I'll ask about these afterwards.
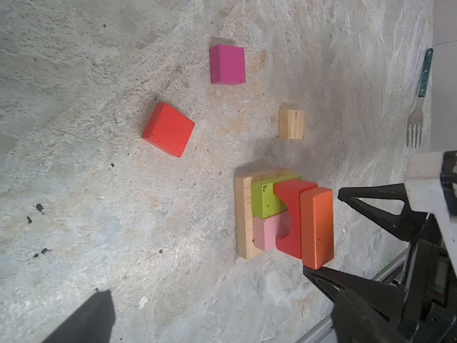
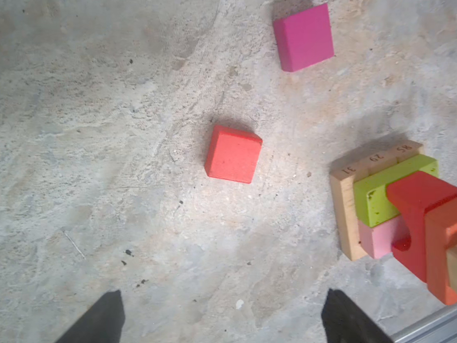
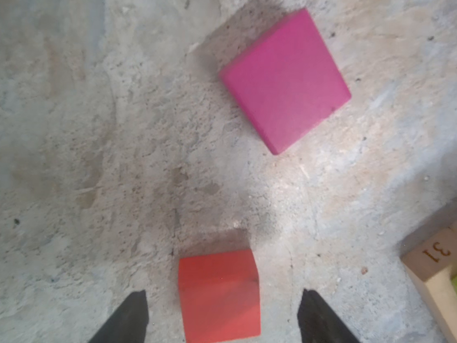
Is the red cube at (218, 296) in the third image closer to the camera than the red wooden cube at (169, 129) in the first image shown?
Yep.
